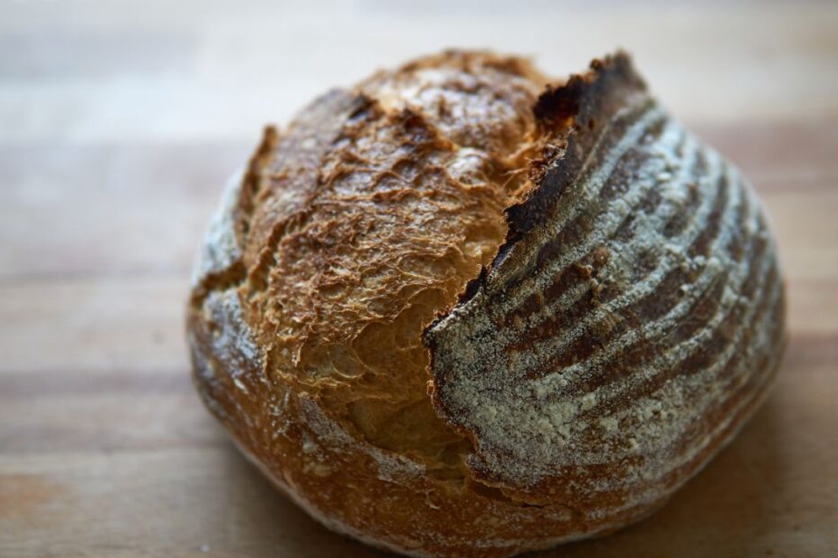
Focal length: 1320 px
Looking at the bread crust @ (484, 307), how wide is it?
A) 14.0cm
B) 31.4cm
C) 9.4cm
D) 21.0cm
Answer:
D)
